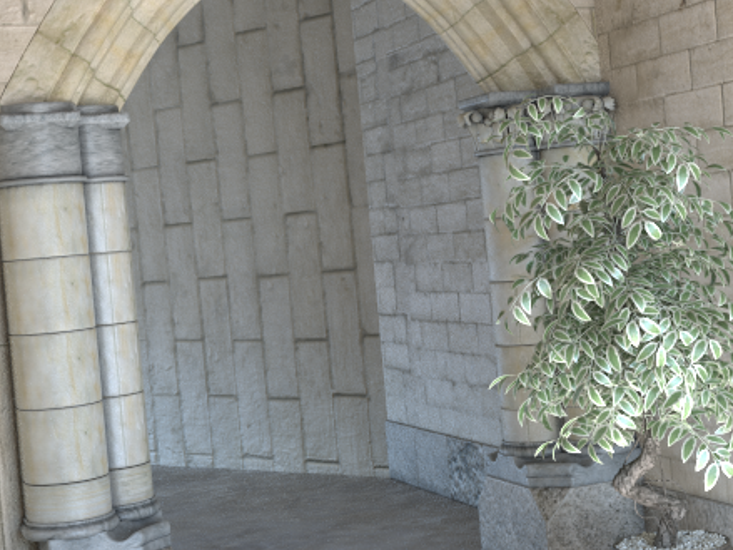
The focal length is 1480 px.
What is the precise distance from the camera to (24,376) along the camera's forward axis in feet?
15.1

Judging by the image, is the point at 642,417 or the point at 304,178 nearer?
the point at 642,417

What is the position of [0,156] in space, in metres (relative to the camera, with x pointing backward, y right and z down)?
(-4.59, -1.13, -0.37)

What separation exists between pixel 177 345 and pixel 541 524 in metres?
4.00

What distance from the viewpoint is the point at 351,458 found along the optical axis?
7.89 m

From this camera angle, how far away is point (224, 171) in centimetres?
836

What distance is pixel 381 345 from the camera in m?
7.68

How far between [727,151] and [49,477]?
2330 mm

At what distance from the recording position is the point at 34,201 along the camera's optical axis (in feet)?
14.9

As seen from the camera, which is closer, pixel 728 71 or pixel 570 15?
pixel 728 71

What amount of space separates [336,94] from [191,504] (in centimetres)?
223

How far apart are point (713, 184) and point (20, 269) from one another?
2.19m

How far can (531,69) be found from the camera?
5.31 m

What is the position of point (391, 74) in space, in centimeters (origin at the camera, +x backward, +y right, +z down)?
(-719, 12, -98)

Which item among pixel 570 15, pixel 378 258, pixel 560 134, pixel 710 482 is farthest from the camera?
pixel 378 258

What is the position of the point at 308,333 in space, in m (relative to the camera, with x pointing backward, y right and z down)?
(-8.03, -0.32, 0.32)

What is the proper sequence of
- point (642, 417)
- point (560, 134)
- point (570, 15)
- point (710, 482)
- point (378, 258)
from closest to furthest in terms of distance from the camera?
point (710, 482) → point (642, 417) → point (560, 134) → point (570, 15) → point (378, 258)

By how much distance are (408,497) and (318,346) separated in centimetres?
120

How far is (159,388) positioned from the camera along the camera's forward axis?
8.89 metres

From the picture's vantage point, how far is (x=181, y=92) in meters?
8.55

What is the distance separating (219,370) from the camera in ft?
27.9

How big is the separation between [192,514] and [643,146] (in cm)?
386

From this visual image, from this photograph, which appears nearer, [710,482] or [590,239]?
[710,482]
